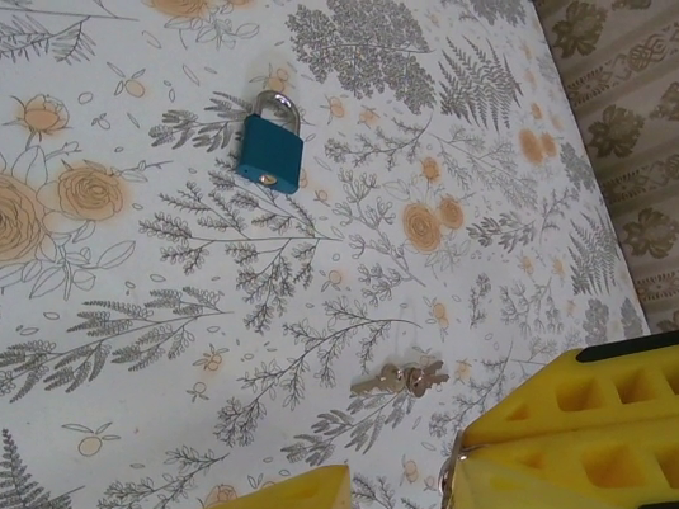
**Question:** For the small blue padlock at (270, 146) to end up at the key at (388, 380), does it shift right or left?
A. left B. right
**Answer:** B.

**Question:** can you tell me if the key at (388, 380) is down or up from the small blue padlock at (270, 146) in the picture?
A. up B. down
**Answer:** B.

